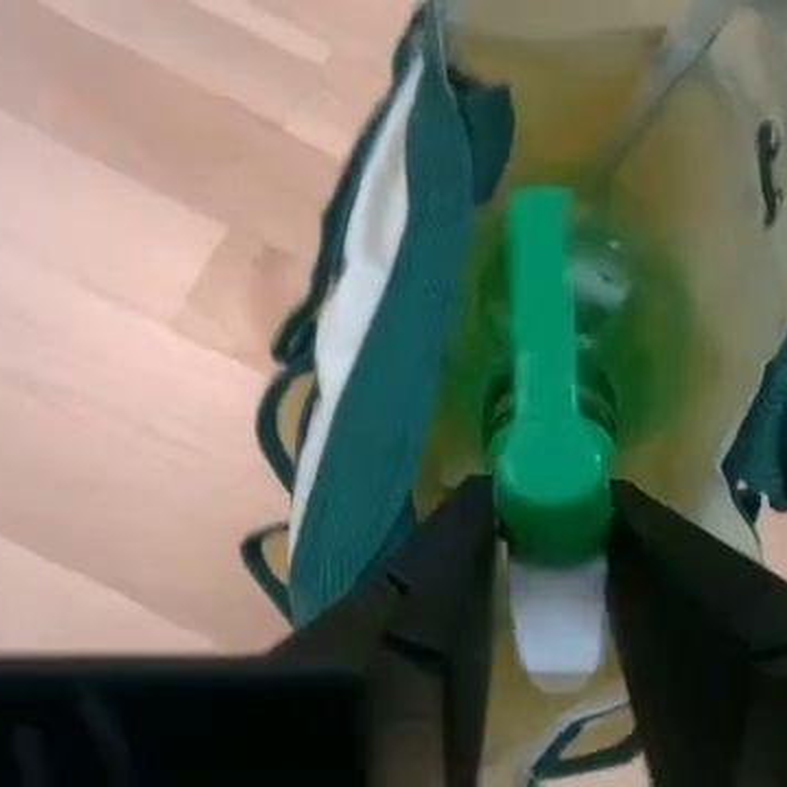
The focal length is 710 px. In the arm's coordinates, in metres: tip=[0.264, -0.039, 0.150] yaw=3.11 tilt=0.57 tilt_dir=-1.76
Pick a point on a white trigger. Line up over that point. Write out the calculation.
White trigger: at (556, 635)
Going straight down, the gripper lands at: (555, 511)
Gap right in the picture ~ -0.001 m
Gap up in the picture ~ -0.018 m
Picture right, in the arm's axes = (cos(yaw), sin(yaw)) = (cos(3.11), sin(3.11)) = (-1.000, 0.032)
Picture up, in the arm's axes = (-sin(yaw), cos(yaw)) = (-0.032, -1.000)
Move = gap right * picture right + gap up * picture up = -0.001 * (-1.000, 0.032) + (-0.018) * (-0.032, -1.000) = (0.002, 0.018) m
Target = tip + move = (0.264, -0.039) + (0.002, 0.018) = (0.266, -0.021) m
Distance to move = sqrt(0.002**2 + 0.018**2) = 0.018 m
Lined up already (within 0.02 m)? 0.018 < 0.02, so yes
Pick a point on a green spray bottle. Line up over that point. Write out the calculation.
Green spray bottle: at (606, 329)
Going straight down, the gripper lands at: (555, 511)
Gap right in the picture ~ 0.015 m
Gap up in the picture ~ 0.036 m
Picture right, in the arm's axes = (cos(yaw), sin(yaw)) = (cos(3.11), sin(3.11)) = (-1.000, 0.032)
Picture up, in the arm's axes = (-sin(yaw), cos(yaw)) = (-0.032, -1.000)
Move = gap right * picture right + gap up * picture up = 0.015 * (-1.000, 0.032) + 0.036 * (-0.032, -1.000) = (-0.016, -0.036) m
Target = tip + move = (0.264, -0.039) + (-0.016, -0.036) = (0.248, -0.075) m
Distance to move = sqrt((-0.016)**2 + (-0.036)**2) = 0.039 m
Lined up already (within 0.02 m)? 0.039 >= 0.02, so no
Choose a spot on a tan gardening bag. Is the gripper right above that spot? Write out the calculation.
Tan gardening bag: at (366, 374)
Going straight down, the gripper lands at: (555, 511)
Gap right in the picture ~ -0.031 m
Gap up in the picture ~ 0.022 m
Picture right, in the arm's axes = (cos(yaw), sin(yaw)) = (cos(3.11), sin(3.11)) = (-1.000, 0.032)
Picture up, in the arm's axes = (-sin(yaw), cos(yaw)) = (-0.032, -1.000)
Move = gap right * picture right + gap up * picture up = -0.031 * (-1.000, 0.032) + 0.022 * (-0.032, -1.000) = (0.030, -0.023) m
Target = tip + move = (0.264, -0.039) + (0.030, -0.023) = (0.294, -0.062) m
Distance to move = sqrt(0.030**2 + (-0.023)**2) = 0.038 m
Lined up (within 0.02 m)? 0.038 >= 0.02, so no
